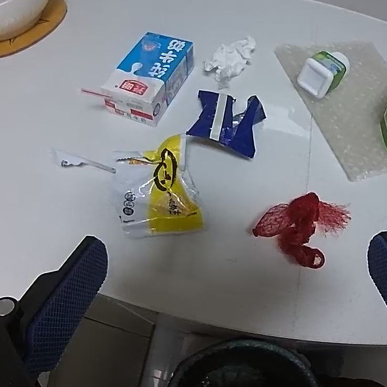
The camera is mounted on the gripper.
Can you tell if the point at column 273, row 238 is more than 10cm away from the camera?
Yep.
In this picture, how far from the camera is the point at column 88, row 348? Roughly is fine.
79cm.
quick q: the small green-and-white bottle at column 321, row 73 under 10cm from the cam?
Nope.
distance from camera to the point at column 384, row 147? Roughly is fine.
33cm.
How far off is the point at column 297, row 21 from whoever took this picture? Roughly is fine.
45cm.
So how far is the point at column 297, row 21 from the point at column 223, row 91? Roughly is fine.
22cm.
